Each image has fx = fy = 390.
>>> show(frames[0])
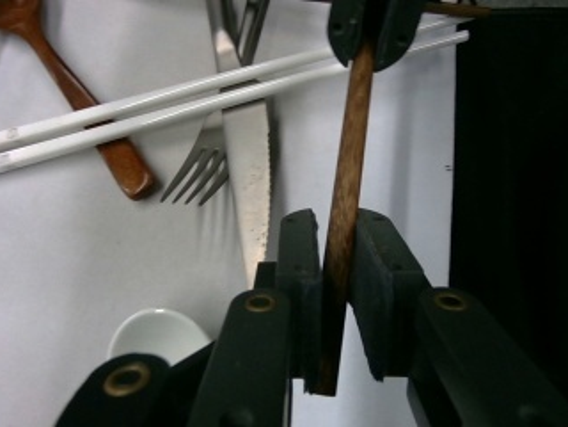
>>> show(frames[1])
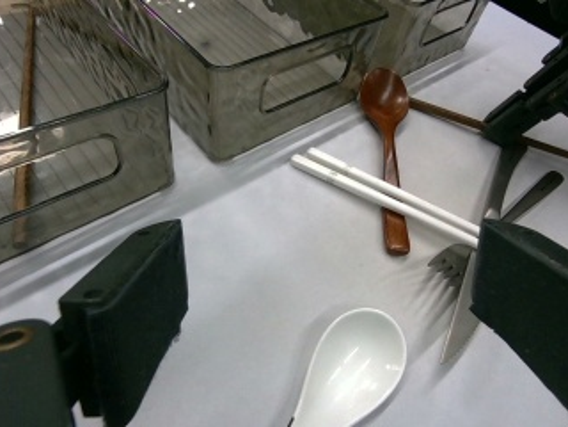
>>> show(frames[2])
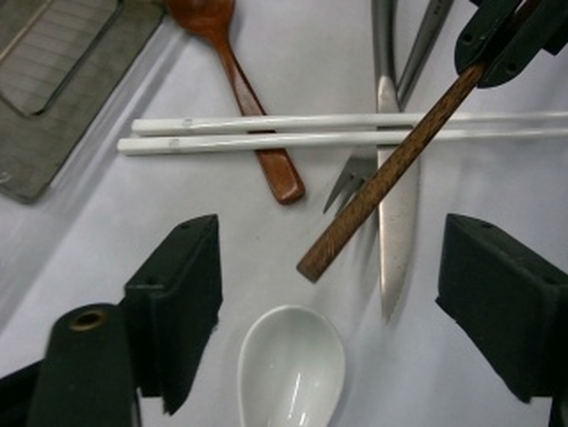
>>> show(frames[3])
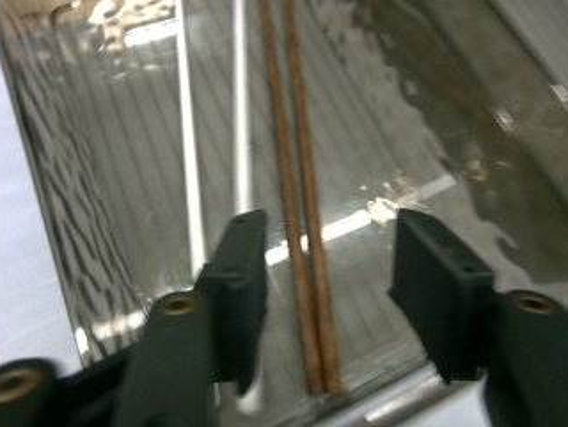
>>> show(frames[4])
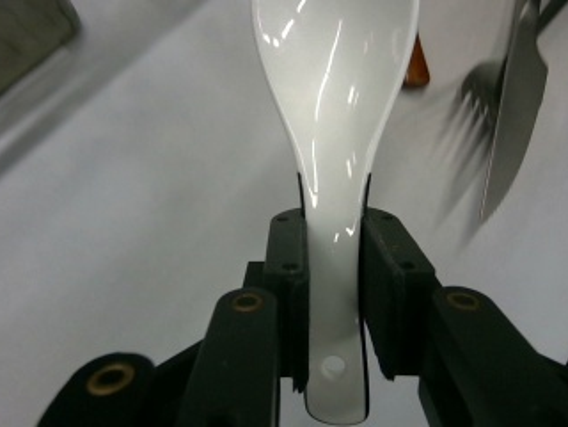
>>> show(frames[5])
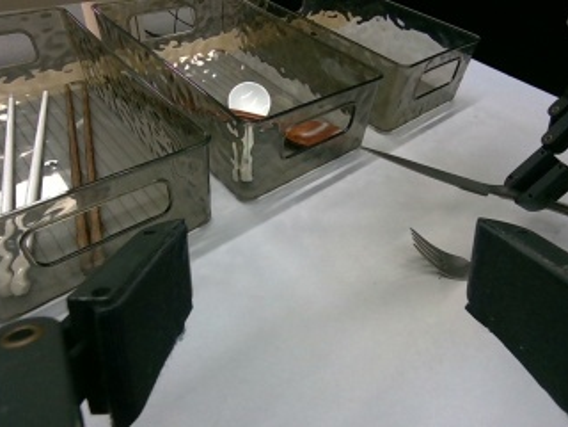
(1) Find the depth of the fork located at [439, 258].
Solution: 28.9 cm
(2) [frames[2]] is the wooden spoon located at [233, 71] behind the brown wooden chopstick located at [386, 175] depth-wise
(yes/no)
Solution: yes
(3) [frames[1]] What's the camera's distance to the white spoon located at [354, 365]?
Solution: 19.1 cm
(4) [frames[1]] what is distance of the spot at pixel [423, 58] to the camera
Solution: 36.3 cm
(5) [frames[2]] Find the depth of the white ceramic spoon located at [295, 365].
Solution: 15.7 cm
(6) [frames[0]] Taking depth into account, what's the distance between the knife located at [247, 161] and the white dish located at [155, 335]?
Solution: 7.7 cm
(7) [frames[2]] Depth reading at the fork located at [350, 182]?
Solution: 19.5 cm
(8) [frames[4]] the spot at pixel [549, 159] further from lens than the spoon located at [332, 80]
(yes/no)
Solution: yes
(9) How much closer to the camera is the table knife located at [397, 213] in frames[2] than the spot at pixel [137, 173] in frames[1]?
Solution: 5.1 cm
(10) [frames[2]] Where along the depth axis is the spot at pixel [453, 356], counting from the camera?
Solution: 16.3 cm
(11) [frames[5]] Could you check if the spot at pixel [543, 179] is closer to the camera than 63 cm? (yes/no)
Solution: yes
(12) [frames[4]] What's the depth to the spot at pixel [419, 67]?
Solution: 18.3 cm
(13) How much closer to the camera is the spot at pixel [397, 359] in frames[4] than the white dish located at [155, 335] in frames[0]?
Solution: 6.7 cm
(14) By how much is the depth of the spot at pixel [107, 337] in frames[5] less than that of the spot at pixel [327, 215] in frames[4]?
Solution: 2.5 cm
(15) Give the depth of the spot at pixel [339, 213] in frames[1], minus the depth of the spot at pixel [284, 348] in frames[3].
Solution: 9.0 cm
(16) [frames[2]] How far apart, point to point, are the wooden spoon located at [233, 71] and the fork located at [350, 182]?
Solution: 9.1 cm
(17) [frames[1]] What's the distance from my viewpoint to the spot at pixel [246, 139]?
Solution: 26.9 cm
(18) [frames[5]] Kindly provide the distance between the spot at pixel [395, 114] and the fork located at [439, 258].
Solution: 17.3 cm
